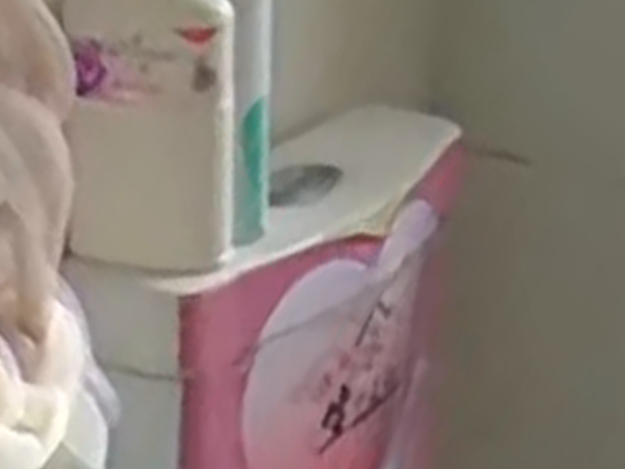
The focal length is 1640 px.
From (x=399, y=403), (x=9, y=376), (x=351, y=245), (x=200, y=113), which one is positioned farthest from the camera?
(x=399, y=403)

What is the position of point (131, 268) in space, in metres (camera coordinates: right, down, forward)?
(-0.101, 0.019, 0.912)

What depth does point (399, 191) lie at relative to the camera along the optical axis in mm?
1047

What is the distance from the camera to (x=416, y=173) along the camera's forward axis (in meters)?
1.099

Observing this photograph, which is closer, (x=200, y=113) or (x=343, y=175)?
(x=200, y=113)

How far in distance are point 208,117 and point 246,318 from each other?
0.130 meters

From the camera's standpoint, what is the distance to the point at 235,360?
3.182ft

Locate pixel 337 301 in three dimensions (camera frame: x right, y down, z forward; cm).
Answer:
(1.5, 4.2, 103.0)

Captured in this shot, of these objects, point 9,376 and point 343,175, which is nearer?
point 9,376

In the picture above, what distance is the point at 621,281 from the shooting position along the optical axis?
56.87 inches

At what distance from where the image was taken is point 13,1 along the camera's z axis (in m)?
0.657

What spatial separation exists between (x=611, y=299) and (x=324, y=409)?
0.465 metres

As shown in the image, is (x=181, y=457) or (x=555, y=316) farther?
(x=555, y=316)

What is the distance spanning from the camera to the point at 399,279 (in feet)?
3.565

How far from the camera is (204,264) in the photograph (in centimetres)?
94.3

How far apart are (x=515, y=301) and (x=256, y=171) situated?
22.13 inches

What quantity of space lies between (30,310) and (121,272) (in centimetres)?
22.1

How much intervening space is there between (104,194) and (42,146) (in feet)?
0.857

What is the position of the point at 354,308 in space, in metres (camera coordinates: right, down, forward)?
(0.026, 0.047, 1.047)

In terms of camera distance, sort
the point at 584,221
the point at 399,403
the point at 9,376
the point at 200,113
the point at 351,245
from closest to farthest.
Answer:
the point at 9,376 < the point at 200,113 < the point at 351,245 < the point at 399,403 < the point at 584,221

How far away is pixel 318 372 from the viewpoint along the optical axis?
104.7 cm

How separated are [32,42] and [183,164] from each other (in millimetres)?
260

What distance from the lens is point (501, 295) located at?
1.469m
